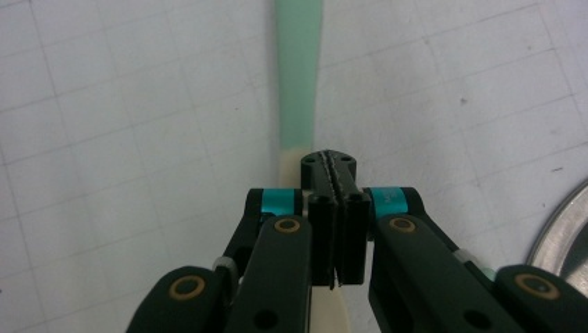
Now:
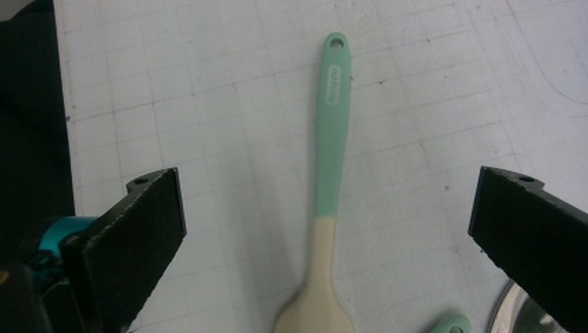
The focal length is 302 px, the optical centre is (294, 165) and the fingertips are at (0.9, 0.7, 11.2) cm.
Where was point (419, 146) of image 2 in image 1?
[424, 44]
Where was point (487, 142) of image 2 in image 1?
[517, 35]
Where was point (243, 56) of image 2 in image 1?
out of view
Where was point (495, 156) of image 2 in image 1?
[529, 53]
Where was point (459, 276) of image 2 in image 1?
[483, 218]
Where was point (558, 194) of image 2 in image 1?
out of view
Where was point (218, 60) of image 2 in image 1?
out of view
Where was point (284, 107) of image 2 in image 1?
out of view
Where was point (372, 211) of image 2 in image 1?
[362, 138]
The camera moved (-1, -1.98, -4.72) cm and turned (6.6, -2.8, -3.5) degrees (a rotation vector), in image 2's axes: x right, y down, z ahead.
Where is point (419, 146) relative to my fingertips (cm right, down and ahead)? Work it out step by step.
Same point in image 1: (424, 44)
Lens distortion: small
Without the rotation = (424, 44) rotated by (-6.6, 2.8, 3.5) degrees = (443, 89)
Parallax in y = 89 - 146 = -57 px
Pixels from centre = 89 - 165 = -76 px
Depth = (focal length * move down - pixels from centre * move ahead) / parallax = (302 * (-1.98) - (-76) * (-4.72)) / (-57) = (-597.96 - 358.72) / (-57) = -956.68 / (-57) = 16.8 cm
Right of the camera = (x - centre x) * depth / focal length = (419 - 294) * 16.8 / 302 = 7.0 cm
Down from the camera = (y - centre y) * depth / focal length = (146 - 165) * 16.8 / 302 = -1.1 cm
From the fingertips = (right, down, depth) - fingertips = (7.0, -1.1, 16.8) - (0.9, 0.7, 11.2) = (6.1, -1.8, 5.6) cm
Is that point where the fingertips would close? no
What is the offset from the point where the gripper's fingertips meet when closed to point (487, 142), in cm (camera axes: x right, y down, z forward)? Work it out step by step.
Same point in image 1: (517, 35)
Lens distortion: small
Without the rotation = (517, 35) rotated by (-6.6, 2.8, 3.5) degrees = (538, 84)
Parallax in y = 84 - 142 = -58 px
Pixels from centre = 84 - 165 = -81 px
Depth = (focal length * move down - pixels from centre * move ahead) / parallax = (302 * (-1.98) - (-81) * (-4.72)) / (-58) = (-597.96 - 382.32) / (-58) = -980.28 / (-58) = 16.9 cm
Right of the camera = (x - centre x) * depth / focal length = (487 - 294) * 16.9 / 302 = 10.8 cm
Down from the camera = (y - centre y) * depth / focal length = (142 - 165) * 16.9 / 302 = -1.3 cm
From the fingertips = (right, down, depth) - fingertips = (10.8, -1.3, 16.9) - (0.9, 0.7, 11.2) = (9.9, -2.0, 5.7) cm
Is that point where the fingertips would close? no
